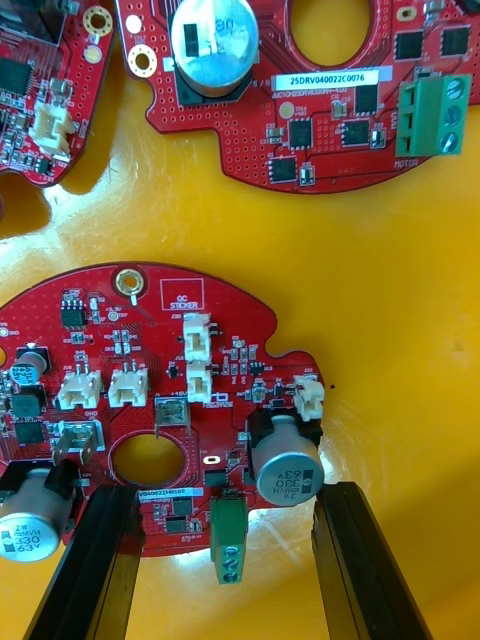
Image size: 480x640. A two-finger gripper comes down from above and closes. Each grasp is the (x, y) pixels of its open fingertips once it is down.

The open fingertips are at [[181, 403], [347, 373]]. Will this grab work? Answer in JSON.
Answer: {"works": false, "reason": "slips"}

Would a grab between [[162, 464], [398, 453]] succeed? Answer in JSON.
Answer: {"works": true}

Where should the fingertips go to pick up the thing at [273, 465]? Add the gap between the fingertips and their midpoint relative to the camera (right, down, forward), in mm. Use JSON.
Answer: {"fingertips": [[205, 433], [362, 423]], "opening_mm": 41, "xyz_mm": [14, 30, 101]}

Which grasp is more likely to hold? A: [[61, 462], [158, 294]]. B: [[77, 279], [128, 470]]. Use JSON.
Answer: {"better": "B", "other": "blocked"}

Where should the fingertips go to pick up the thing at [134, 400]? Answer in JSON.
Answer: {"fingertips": [[99, 332], [115, 432]]}

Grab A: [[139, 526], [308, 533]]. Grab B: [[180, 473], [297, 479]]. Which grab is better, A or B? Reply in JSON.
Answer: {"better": "A", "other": "misses"}

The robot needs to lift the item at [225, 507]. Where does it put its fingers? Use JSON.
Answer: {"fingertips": [[171, 521], [279, 530]]}

